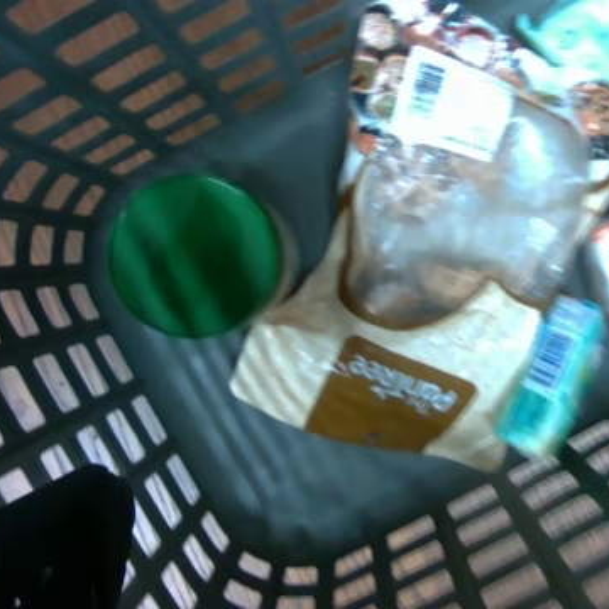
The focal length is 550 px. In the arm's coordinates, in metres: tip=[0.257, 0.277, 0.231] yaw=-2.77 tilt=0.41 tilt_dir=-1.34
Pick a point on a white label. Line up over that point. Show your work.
White label: at (454, 104)
Spot straight below the gripper: (362, 358)
Error right in the picture ~ 0.041 m
Error up in the picture ~ 0.119 m
Picture right, in the arm's axes = (cos(yaw), sin(yaw)) = (cos(-2.77), sin(-2.77)) = (-0.932, -0.363)
Picture up, in the arm's axes = (-sin(yaw), cos(yaw)) = (0.363, -0.932)
Move = error right * picture right + error up * picture up = 0.041 * (-0.932, -0.363) + 0.119 * (0.363, -0.932) = (0.005, -0.126) m
New position = tip + move = (0.257, 0.277) + (0.005, -0.126) = (0.262, 0.151) m
Distance to move = sqrt(0.005**2 + (-0.126)**2) = 0.126 m
Lined up before moving (within 0.02 m)? 0.126 >= 0.02, so no
